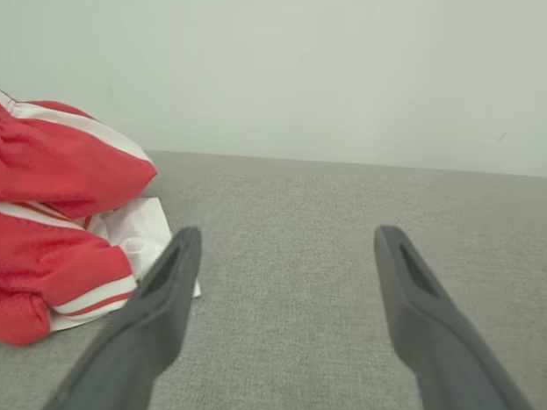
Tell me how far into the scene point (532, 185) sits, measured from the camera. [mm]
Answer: Close to 436 mm.
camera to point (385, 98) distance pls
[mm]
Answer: Around 617 mm.
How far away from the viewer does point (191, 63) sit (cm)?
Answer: The camera is 62.1 cm from point (191, 63).
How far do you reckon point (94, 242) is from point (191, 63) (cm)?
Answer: Looks like 42.8 cm.
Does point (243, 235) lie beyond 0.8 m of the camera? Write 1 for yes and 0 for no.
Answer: 0
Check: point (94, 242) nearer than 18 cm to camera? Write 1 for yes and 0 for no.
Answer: 0
